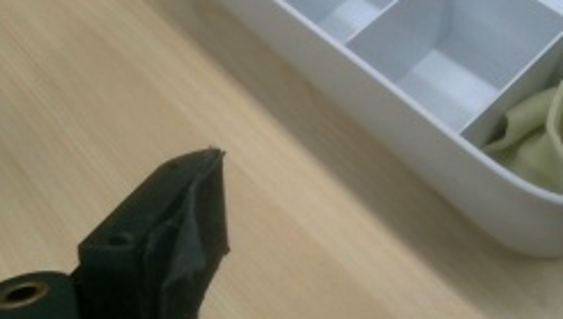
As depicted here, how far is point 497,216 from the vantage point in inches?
6.80

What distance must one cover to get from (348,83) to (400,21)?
4.8 centimetres

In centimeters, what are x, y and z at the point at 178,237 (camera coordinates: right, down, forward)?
(-1.5, 1.2, 7.9)

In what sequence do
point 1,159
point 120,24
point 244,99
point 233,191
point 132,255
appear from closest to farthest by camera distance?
1. point 132,255
2. point 233,191
3. point 244,99
4. point 1,159
5. point 120,24

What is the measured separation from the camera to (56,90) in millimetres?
313

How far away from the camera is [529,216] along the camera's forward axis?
0.15 meters

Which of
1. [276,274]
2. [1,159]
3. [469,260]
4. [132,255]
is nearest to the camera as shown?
[132,255]

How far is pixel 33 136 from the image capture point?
30.1cm

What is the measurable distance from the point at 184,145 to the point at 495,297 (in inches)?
6.67

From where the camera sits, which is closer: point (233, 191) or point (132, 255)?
point (132, 255)

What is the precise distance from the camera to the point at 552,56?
0.19 metres

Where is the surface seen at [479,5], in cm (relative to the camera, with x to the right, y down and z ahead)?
(9.2, -7.2, 22.1)

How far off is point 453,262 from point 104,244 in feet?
0.57

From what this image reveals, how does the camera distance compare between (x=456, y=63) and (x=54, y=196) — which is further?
(x=54, y=196)

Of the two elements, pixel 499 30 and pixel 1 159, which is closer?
pixel 499 30

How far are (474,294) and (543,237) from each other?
5.0cm

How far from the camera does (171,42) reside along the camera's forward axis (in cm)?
30.9

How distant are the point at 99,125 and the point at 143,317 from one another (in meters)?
0.24

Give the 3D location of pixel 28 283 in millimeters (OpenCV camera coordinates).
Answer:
(-32, 16, 70)

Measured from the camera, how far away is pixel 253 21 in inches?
10.19

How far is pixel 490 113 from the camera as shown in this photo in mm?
183

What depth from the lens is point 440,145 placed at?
0.16 meters

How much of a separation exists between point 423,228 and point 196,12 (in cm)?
19.3
